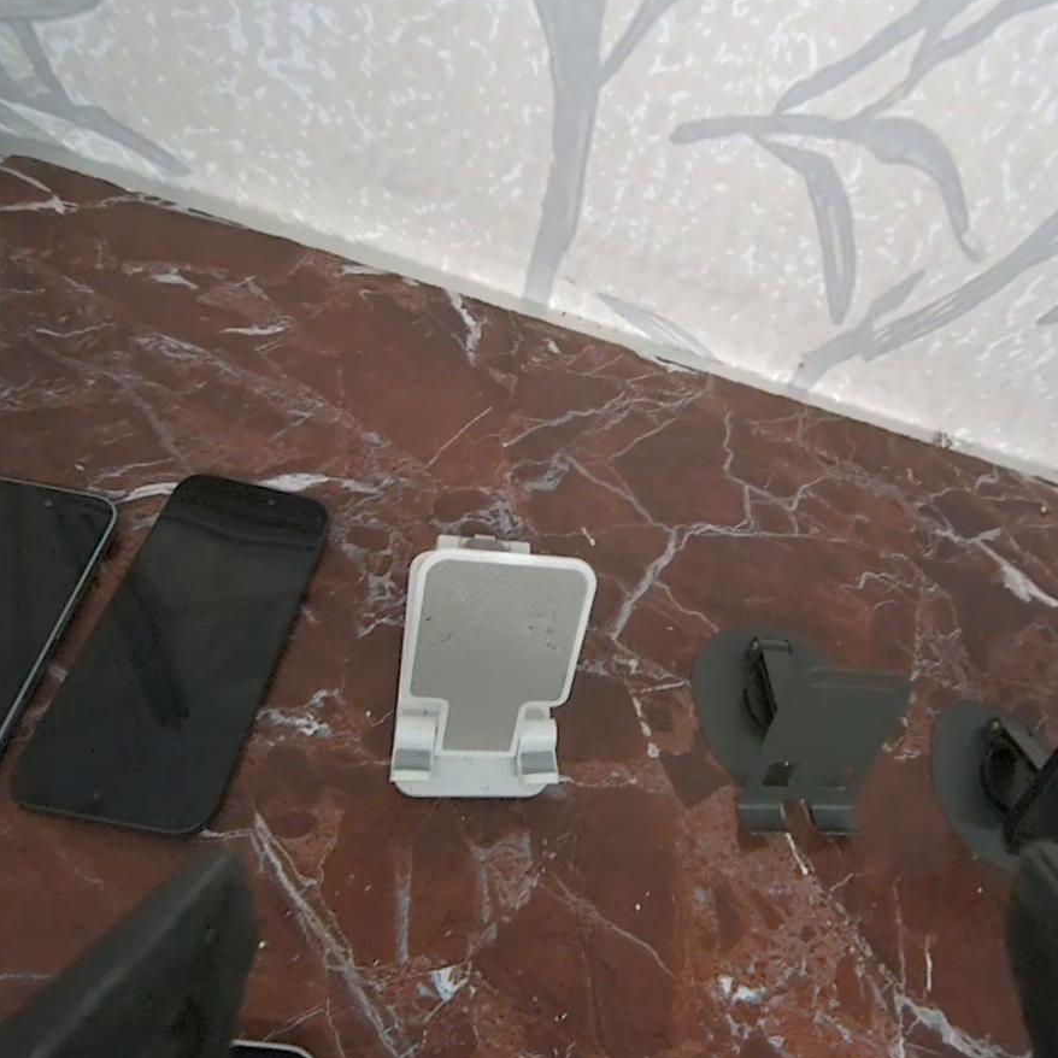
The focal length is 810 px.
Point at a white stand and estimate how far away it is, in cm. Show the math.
Position in the image: (501, 605)
Opposite edges: (403, 662), (572, 679)
Size in pixels = sqrt((572 - 403)^2 + (679 - 662)^2) = 170 px
True size: about 6.6 cm
Depth = focal length * true size / size in pixels = 810 * 6.6 / 170 = 31.4 cm
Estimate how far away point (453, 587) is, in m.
0.29
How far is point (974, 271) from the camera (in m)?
0.54
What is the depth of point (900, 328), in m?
0.57
